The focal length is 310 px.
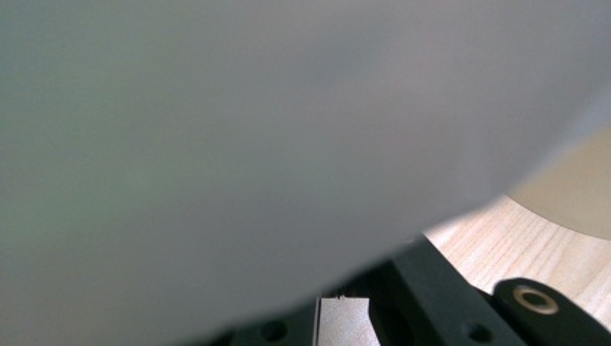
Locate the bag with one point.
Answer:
(252, 144)

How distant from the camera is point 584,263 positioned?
0.439 ft

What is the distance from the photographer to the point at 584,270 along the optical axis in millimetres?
127
